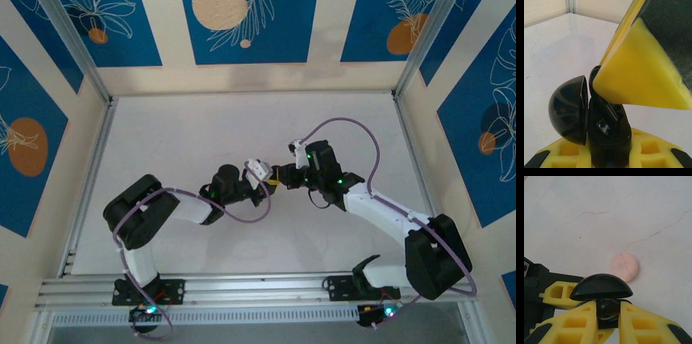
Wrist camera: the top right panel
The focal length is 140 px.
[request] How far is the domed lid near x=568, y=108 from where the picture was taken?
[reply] 2.3 inches.
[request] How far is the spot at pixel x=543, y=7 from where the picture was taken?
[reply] 21.2 inches.
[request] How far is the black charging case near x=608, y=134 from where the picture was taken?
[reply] 2.5 inches.
